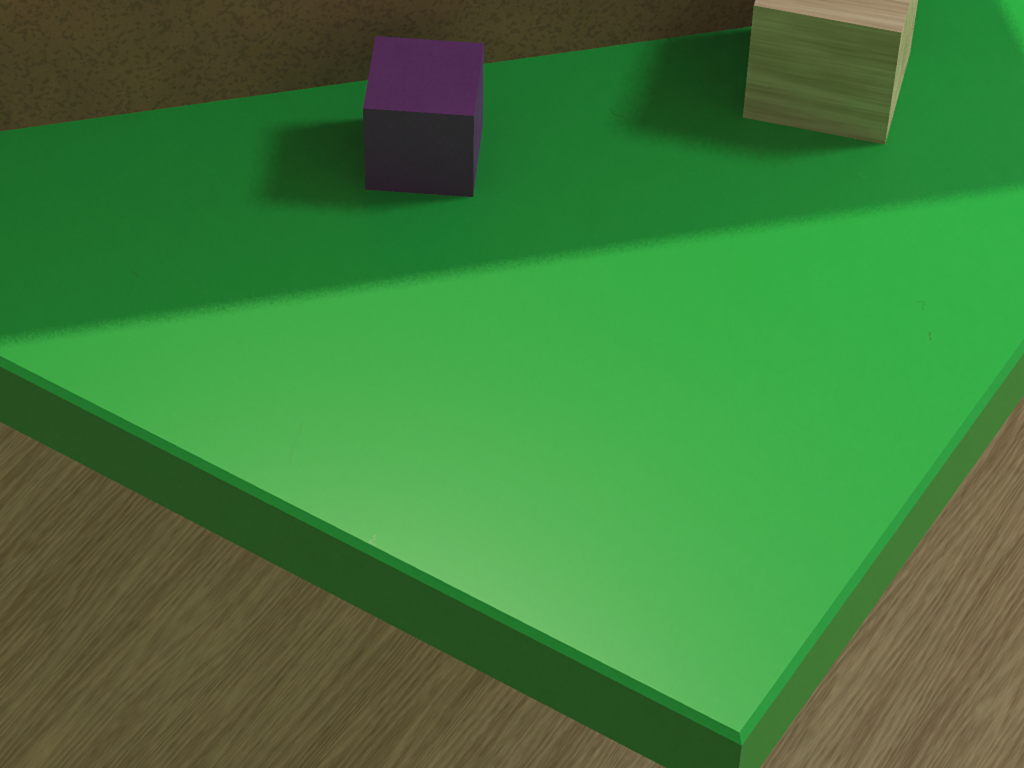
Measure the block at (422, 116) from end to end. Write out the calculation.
Physical span ~ 4.6 cm
Edge pixels: (417, 192), (428, 40)
Apparent span = sqrt((428 - 417)**2 + (192 - 40)**2) = 152 px
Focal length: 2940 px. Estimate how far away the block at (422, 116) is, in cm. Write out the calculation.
Distance from the camera = focal length * physical span / apparent span = 2940 * 4.6 / 152 = 89.0 cm
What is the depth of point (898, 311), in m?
0.866
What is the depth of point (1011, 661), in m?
1.631
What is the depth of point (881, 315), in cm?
86.5
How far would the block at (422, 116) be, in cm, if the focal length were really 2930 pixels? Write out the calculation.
Distance from the camera = focal length * physical span / apparent span = 2930 * 4.6 / 152 = 88.7 cm
